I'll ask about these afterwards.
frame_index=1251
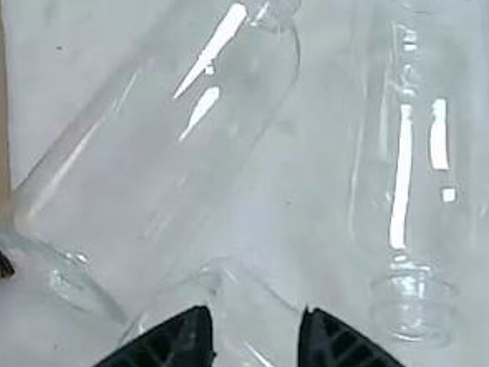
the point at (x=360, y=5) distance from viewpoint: 261 mm
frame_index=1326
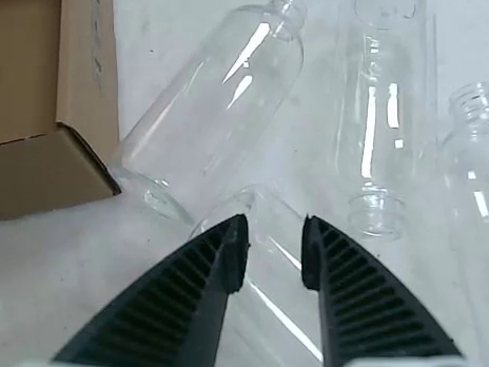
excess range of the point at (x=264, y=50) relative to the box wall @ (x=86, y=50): 43 mm
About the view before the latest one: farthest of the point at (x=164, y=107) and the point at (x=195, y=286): The point at (x=164, y=107)
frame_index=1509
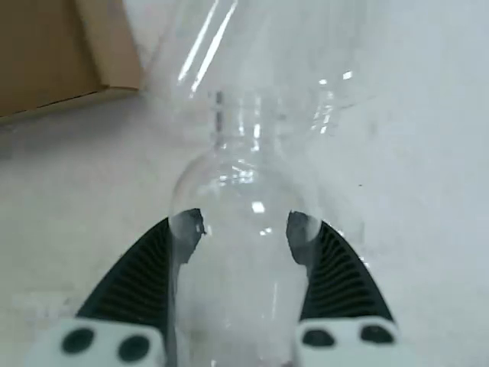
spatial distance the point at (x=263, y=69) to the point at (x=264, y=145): 45 mm
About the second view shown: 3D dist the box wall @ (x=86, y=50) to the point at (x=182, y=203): 76 mm
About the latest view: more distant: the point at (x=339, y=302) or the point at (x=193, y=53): The point at (x=193, y=53)
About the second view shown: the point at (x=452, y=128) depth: 214 mm
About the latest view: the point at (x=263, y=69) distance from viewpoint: 205 mm
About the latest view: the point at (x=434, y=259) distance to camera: 225 mm
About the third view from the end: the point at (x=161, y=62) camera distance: 250 mm
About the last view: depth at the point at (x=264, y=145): 207 mm
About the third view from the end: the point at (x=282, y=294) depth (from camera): 202 mm
